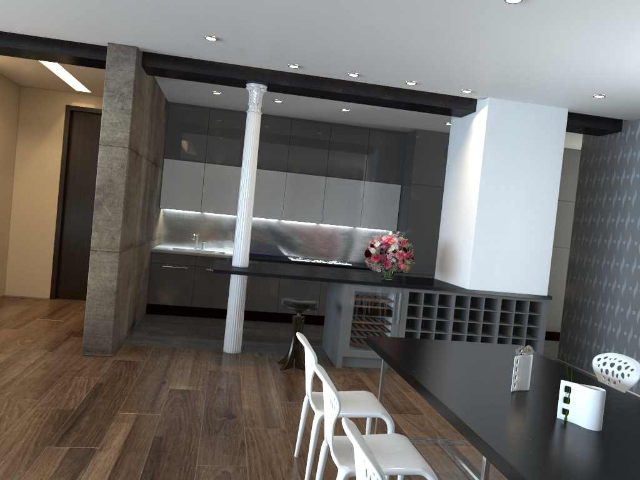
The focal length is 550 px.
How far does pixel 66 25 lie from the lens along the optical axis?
190 inches

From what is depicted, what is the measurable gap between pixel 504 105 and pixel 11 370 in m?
5.38

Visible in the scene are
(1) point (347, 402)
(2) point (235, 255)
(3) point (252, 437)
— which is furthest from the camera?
(2) point (235, 255)

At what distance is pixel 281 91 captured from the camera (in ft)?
20.1

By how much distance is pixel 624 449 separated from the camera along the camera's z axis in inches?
86.8

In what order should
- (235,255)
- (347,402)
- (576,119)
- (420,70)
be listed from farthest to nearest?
(576,119), (235,255), (420,70), (347,402)

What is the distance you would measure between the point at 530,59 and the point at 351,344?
3.20 meters

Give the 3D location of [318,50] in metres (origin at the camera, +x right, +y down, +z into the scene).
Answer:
(-0.01, -1.66, 4.84)

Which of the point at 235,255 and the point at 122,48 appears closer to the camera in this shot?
the point at 122,48

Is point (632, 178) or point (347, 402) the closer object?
point (347, 402)

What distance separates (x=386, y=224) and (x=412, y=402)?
13.2ft

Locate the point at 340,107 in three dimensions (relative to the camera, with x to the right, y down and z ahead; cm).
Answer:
(26, -171, 714)

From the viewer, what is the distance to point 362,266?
815cm

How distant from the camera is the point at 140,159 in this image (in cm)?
607

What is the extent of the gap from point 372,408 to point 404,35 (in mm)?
2770

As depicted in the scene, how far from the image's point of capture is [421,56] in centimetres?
473

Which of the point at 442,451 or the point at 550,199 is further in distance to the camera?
the point at 550,199

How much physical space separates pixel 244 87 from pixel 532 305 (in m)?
4.09

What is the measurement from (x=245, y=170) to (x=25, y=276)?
4.19m

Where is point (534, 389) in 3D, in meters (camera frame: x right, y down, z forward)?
(1.15, 0.80, 2.98)

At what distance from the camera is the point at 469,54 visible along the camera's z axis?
4.55m

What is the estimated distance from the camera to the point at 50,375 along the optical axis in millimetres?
4671

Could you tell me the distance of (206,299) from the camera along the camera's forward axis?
7.75 meters
